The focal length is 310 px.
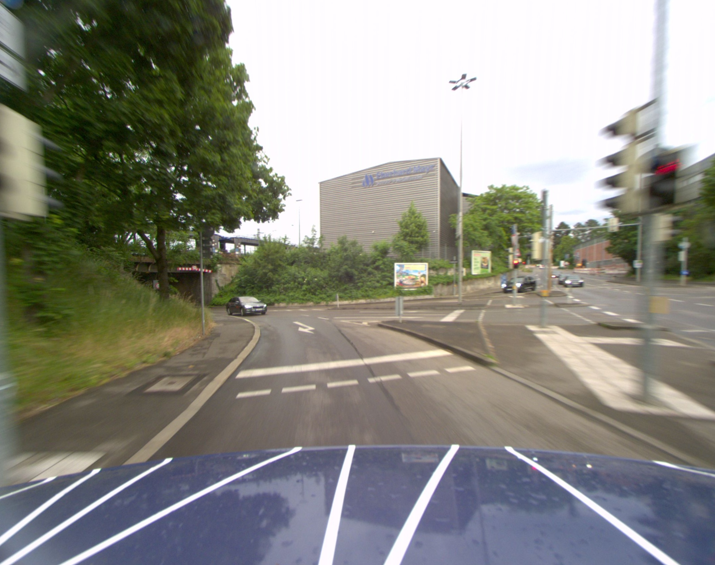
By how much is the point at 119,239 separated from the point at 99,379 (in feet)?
16.5

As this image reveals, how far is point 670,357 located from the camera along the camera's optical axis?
6191 mm

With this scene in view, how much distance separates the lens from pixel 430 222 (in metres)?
39.7

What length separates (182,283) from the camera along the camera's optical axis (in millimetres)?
38921

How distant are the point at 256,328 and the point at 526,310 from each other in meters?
14.5

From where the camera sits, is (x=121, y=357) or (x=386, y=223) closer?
(x=121, y=357)

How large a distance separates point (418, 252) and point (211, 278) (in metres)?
24.7

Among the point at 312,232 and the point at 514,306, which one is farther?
the point at 312,232

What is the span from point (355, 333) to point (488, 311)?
10.2m

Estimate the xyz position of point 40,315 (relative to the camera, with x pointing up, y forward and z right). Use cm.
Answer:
(-64, 580, -612)

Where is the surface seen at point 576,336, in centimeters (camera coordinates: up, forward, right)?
(-159, 902, 643)

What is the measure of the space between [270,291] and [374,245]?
16.2 meters

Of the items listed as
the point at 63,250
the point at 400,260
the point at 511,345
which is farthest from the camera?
the point at 400,260

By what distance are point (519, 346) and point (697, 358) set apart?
312 cm

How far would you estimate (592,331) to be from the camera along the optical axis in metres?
9.80

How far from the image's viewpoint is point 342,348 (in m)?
8.67

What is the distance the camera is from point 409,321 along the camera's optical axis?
14690 mm

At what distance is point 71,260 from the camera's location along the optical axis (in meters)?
6.04

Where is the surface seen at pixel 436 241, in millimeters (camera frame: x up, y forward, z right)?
(5168, 39320, 10139)

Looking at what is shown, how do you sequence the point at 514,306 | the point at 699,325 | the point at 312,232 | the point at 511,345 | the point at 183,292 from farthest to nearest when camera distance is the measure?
the point at 183,292 → the point at 312,232 → the point at 514,306 → the point at 699,325 → the point at 511,345

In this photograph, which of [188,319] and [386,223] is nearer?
[188,319]

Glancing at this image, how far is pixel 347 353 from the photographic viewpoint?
8.24 meters

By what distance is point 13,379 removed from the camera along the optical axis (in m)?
4.36
